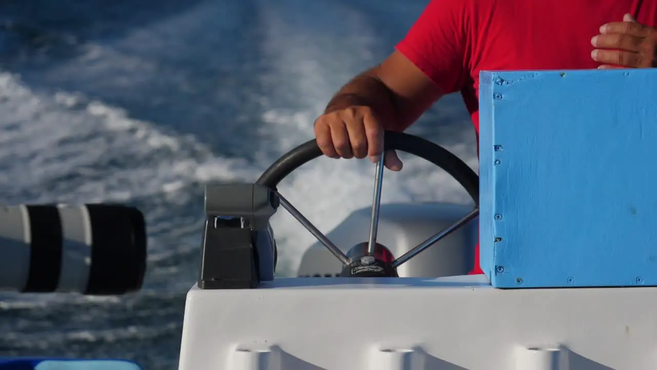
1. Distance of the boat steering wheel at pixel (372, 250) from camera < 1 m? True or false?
false
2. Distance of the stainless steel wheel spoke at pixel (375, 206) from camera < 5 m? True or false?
true
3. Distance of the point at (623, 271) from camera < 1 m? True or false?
false
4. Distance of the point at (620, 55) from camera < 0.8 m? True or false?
false
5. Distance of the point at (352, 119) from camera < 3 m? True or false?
true
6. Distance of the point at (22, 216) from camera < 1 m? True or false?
false
